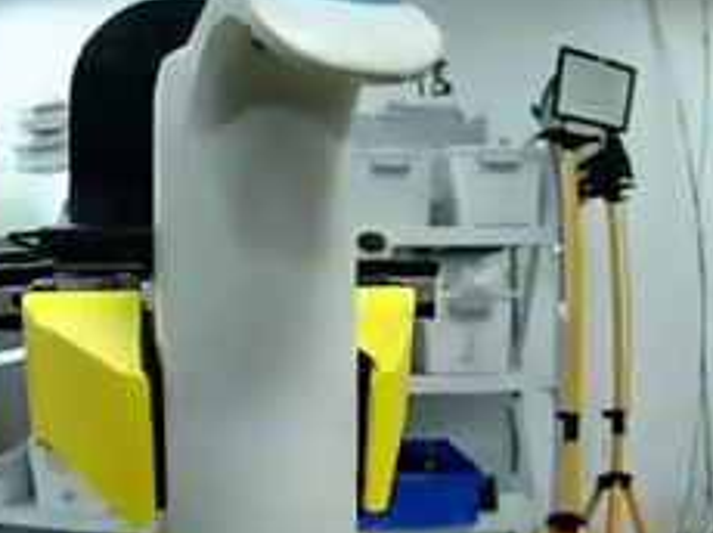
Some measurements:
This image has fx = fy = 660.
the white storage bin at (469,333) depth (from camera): 69.2 inches
